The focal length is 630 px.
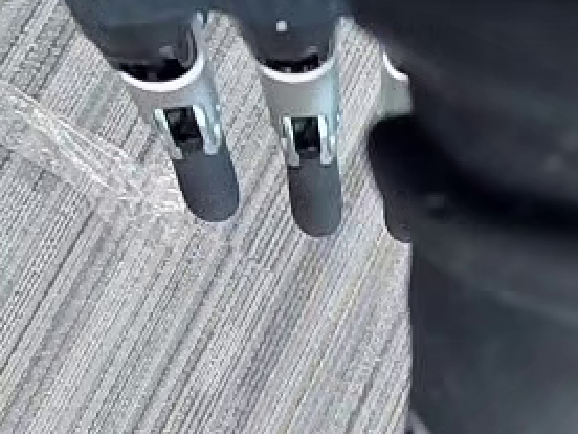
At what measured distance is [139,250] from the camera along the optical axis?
0.617 meters

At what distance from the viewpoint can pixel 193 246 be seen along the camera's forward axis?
635 mm

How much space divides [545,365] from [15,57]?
2.007ft

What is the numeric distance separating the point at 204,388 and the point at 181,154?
49.3 centimetres

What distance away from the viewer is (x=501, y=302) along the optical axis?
0.049 m

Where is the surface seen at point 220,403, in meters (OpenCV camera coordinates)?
(-0.068, 0.184, 0.628)

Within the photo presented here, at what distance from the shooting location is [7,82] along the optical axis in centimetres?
59.1

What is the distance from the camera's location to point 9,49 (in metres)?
0.594

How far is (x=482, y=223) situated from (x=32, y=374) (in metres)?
0.594

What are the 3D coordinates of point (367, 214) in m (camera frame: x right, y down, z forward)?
(0.088, -0.003, 0.708)

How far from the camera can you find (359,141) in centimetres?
71.3

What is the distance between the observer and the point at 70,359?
23.13 inches

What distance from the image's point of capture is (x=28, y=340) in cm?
57.8

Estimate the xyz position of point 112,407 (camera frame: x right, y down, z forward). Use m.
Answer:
(-0.161, 0.175, 0.594)

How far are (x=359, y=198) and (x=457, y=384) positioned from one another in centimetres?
65.6

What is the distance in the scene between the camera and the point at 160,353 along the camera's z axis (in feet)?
2.011
